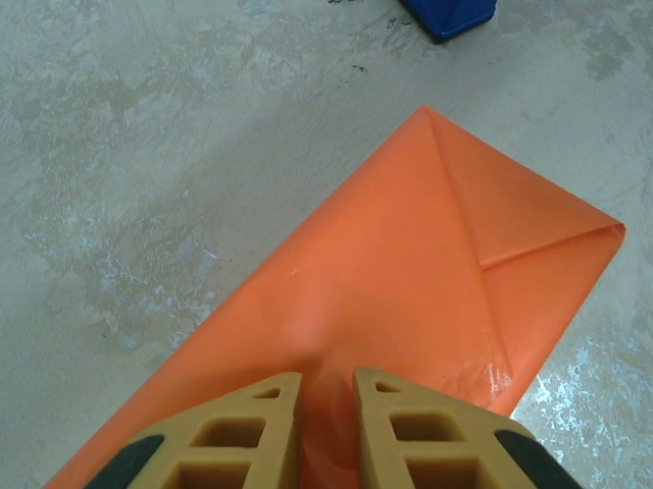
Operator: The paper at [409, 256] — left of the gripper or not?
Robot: no
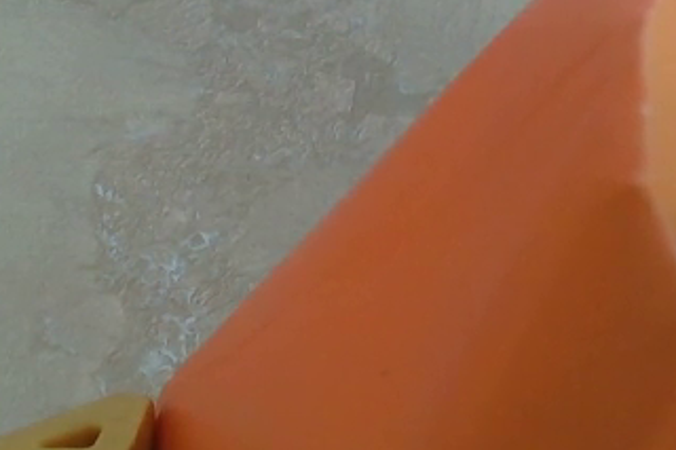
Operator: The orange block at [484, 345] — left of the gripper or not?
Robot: no
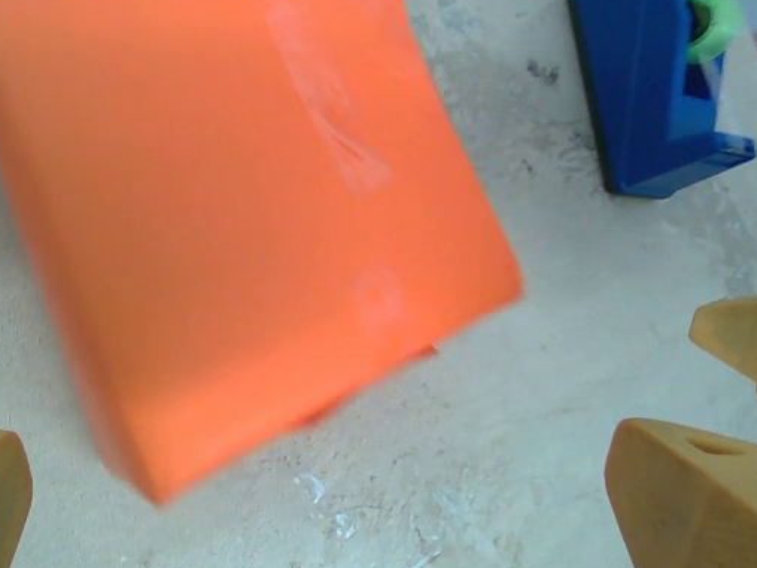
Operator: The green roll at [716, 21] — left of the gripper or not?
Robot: no
